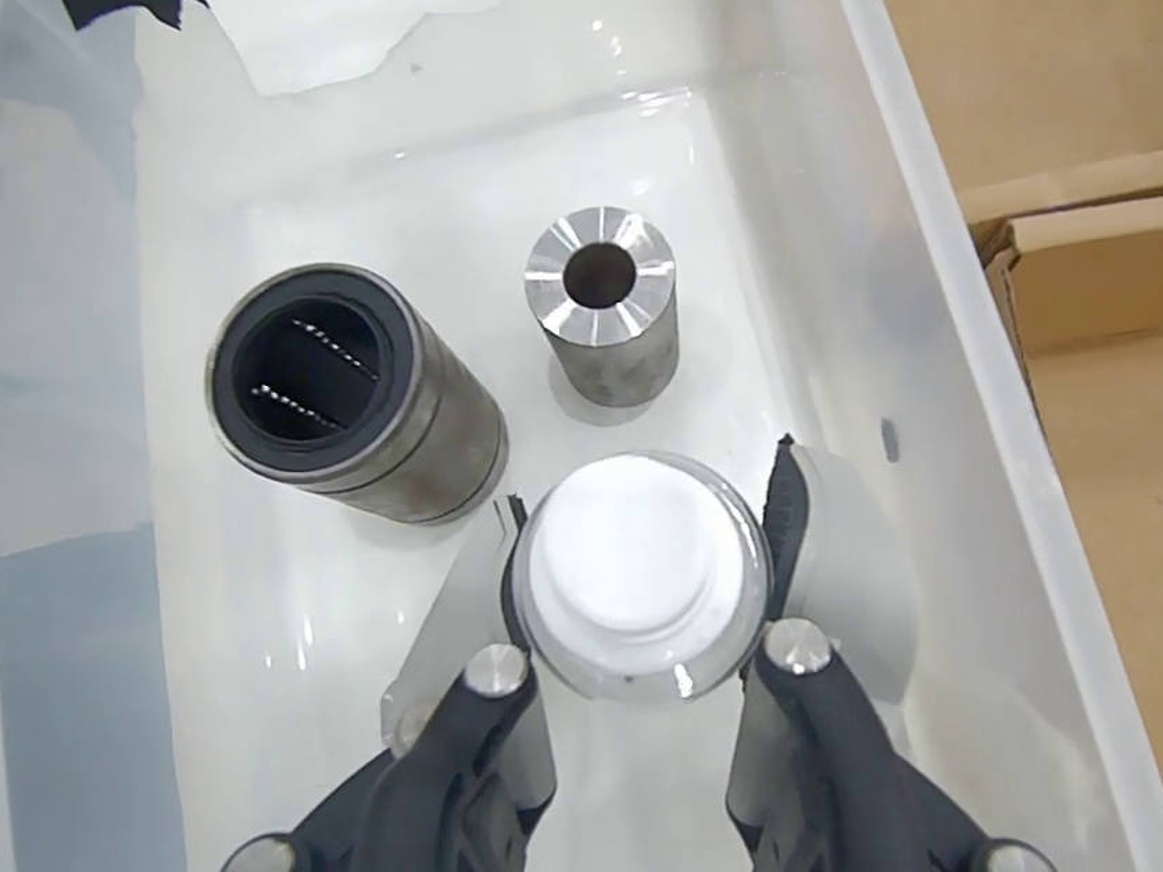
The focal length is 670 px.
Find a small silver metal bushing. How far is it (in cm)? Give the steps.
Location: (597, 270)
Edge pixels: (532, 310), (676, 303)
Apparent size = √((676 − 532)² + (310 − 303)²) = 144 px
Physical size ≈ 3.6 cm
Depth = focal length × physical size / apparent size = 670 × 3.6 / 144 = 16.8 cm
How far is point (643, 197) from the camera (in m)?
0.227
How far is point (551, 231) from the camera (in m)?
0.172
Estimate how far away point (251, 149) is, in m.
0.216
